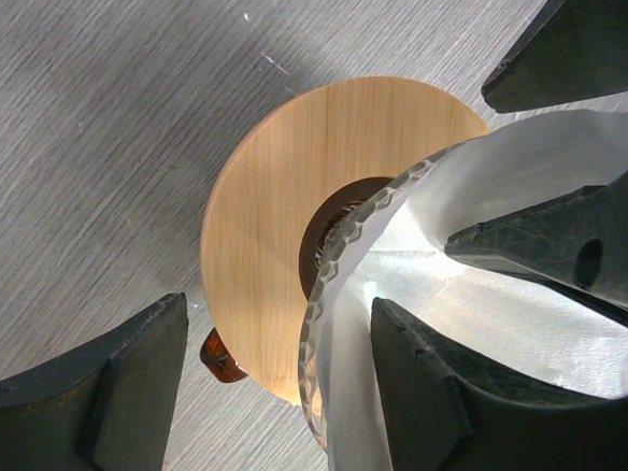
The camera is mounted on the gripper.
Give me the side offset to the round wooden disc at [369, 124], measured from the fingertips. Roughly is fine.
30 millimeters to the right

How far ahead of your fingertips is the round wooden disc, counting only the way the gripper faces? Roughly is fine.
44 millimeters

